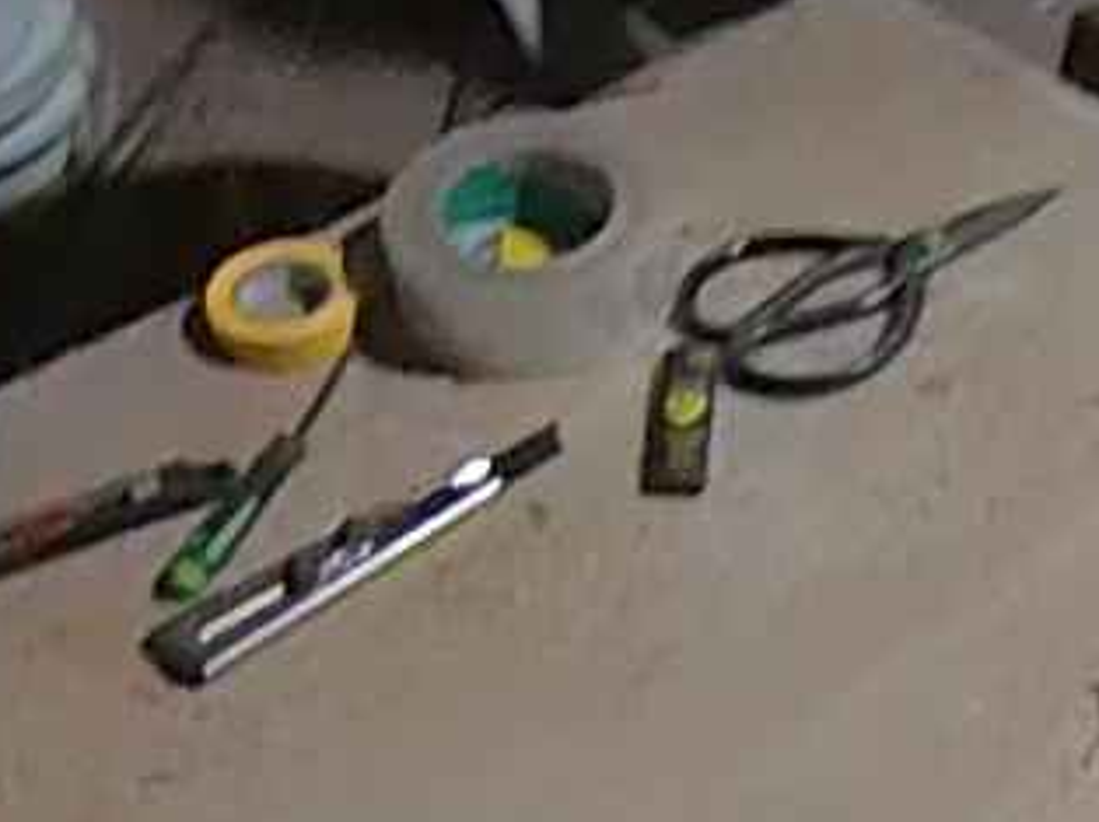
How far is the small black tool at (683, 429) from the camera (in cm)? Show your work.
Opposite edges: (687, 343), (671, 497)
Actual size across the line of sight ≈ 6.4 cm
Apparent size = sqrt((687 - 671)^2 + (497 - 343)^2) = 155 px
Focal length ≈ 1950 px
Distance = focal length * actual size / apparent size = 1950 * 6.4 / 155 = 80.5 cm
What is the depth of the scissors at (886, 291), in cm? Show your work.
Opposite edges: (690, 269), (1043, 209)
Actual size across the line of sight ≈ 15.9 cm
Apparent size = sqrt((1043 - 690)^2 + (269 - 209)^2) = 358 px
Distance = focal length * actual size / apparent size = 1950 * 15.9 / 358 = 86.6 cm
